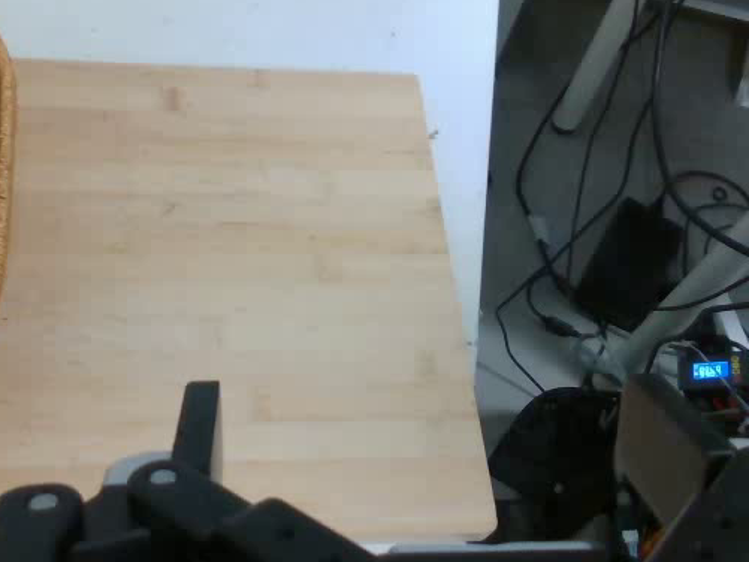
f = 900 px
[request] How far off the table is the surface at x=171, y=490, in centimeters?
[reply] About 37.8 cm.
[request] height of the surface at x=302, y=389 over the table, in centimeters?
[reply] About 0.0 cm.
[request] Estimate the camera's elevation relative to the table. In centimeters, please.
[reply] About 50.7 cm.
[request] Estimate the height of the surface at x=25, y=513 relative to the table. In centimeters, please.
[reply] About 38.0 cm.
